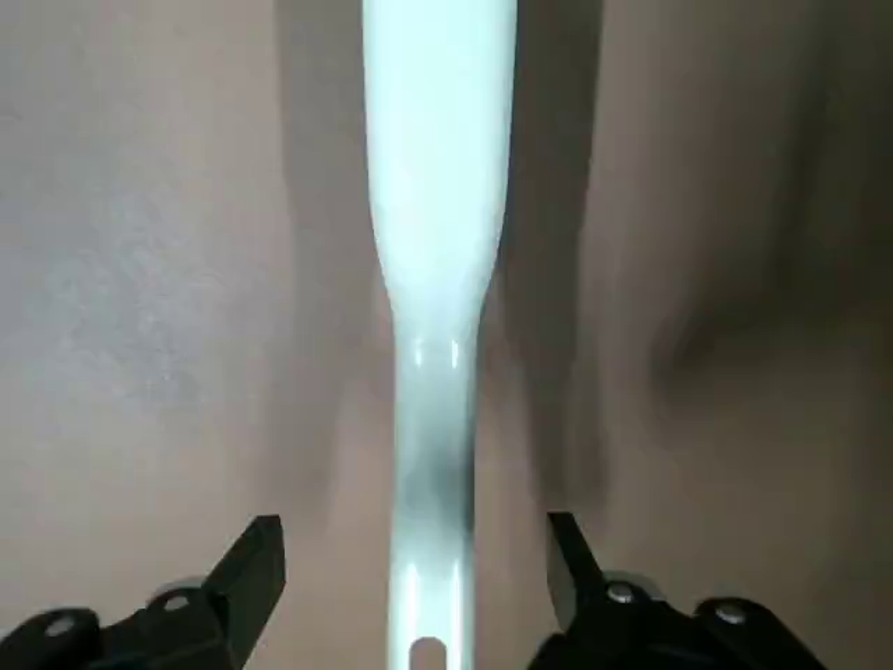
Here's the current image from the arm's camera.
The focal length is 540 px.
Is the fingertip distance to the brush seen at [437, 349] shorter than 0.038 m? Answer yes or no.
No
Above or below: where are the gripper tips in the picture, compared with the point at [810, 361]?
Below
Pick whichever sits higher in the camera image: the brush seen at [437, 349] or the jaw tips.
The brush seen at [437, 349]
